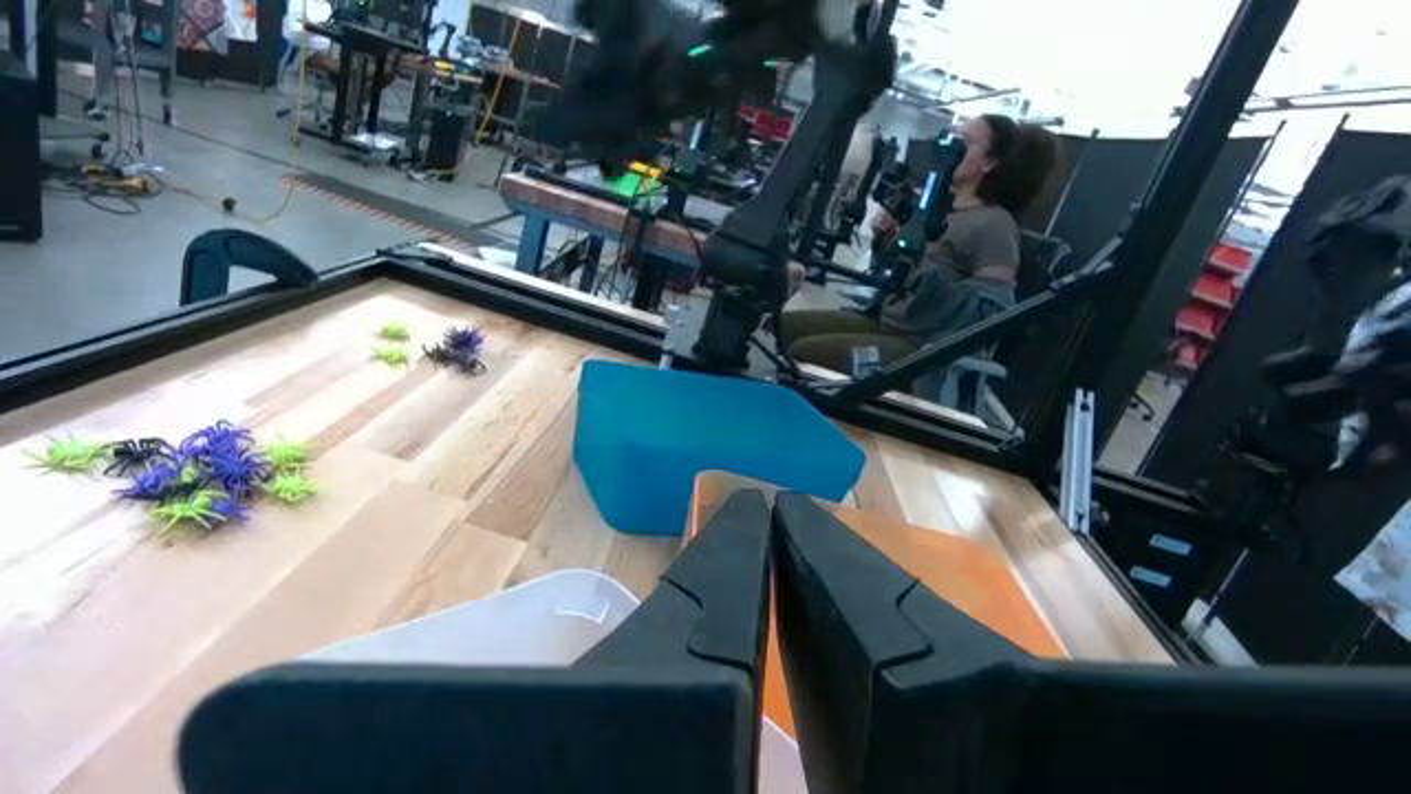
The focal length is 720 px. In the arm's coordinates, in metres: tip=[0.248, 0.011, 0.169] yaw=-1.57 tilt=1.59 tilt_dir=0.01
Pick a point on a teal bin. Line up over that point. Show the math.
Teal bin: at (649, 440)
Spot straight below the gripper: below the image
Offset right in the image: about -0.017 m
Offset up in the image: about 0.296 m
Image right, in the arm's axes = (cos(yaw), sin(yaw)) = (cos(-1.57), sin(-1.57)) = (0.001, -1.000)
Image up, in the arm's axes = (-sin(yaw), cos(yaw)) = (1.000, 0.001)
Move = offset right * image right + offset up * image up = -0.017 * (0.001, -1.000) + 0.296 * (1.000, 0.001) = (0.296, 0.017) m
Goal = tip + move = (0.248, 0.011) + (0.296, 0.017) = (0.544, 0.028) m
Distance to move = sqrt(0.296^2 + 0.017^2) = 0.296 m
Already lined up (within 0.02 m)? 0.296 >= 0.02, so no
